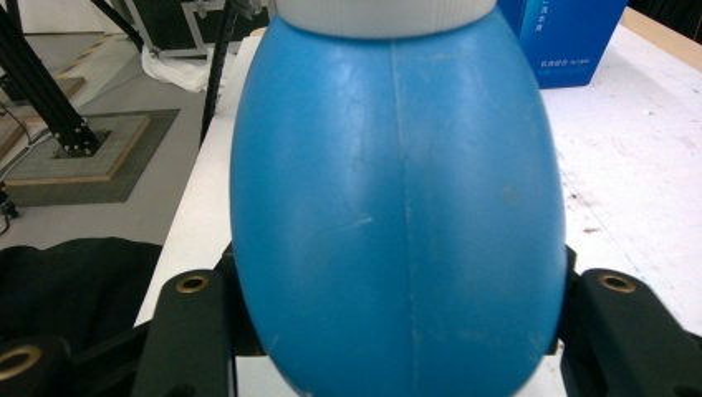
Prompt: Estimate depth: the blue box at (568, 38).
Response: Maybe 0.325 meters.

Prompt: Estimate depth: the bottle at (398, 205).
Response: Maybe 0.055 meters.

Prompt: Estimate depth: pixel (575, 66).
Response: Maybe 0.345 meters.

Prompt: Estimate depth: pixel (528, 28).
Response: Maybe 0.316 meters.

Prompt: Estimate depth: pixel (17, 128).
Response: Maybe 1.572 meters.

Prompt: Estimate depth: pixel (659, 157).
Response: Maybe 0.280 meters.

